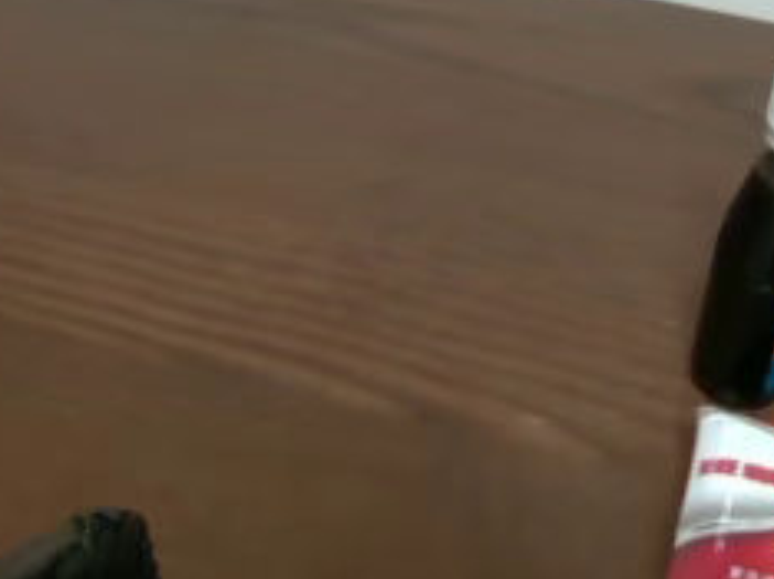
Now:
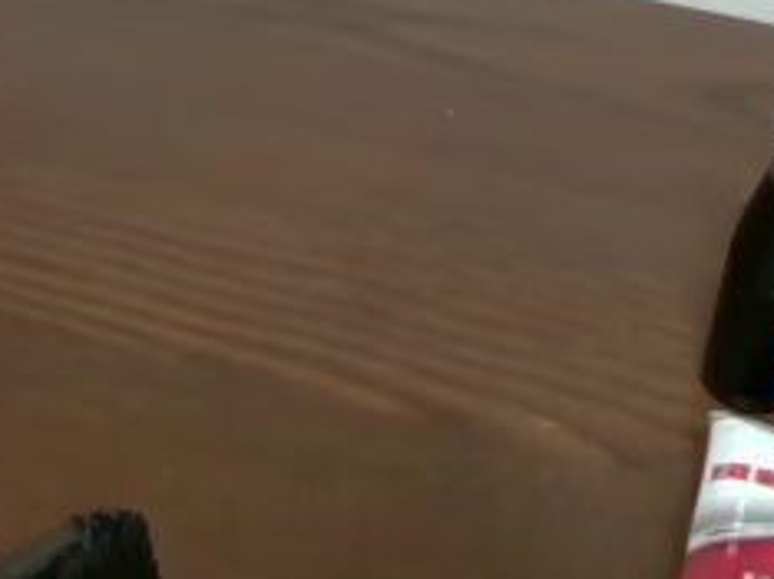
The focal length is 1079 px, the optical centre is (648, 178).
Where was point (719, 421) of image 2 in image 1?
[707, 417]
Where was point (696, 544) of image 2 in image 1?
[684, 539]
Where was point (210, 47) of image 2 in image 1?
[196, 46]
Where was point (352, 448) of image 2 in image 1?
[339, 446]
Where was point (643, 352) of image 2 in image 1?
[631, 348]
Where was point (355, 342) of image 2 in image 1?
[342, 340]
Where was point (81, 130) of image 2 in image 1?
[66, 129]
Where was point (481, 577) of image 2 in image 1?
[469, 574]
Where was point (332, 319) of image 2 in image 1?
[319, 317]
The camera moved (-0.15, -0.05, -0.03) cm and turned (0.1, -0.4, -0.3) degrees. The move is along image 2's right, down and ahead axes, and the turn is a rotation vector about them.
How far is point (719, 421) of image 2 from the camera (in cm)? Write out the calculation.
Match in image 1: (707, 417)
Lens distortion: small
Without the rotation = (707, 417) rotated by (-0.1, 0.4, 0.3) degrees = (713, 419)
Disparity in x = 713 - 719 = -6 px, too small to triangulate
Depth by eye ≈ 29.9 cm
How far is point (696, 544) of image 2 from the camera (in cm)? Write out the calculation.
Match in image 1: (684, 539)
Lens distortion: small
Without the rotation = (684, 539) rotated by (-0.1, 0.4, 0.3) degrees = (690, 541)
Disparity in x = 690 - 696 = -6 px, too small to triangulate
Depth by eye ≈ 26.2 cm
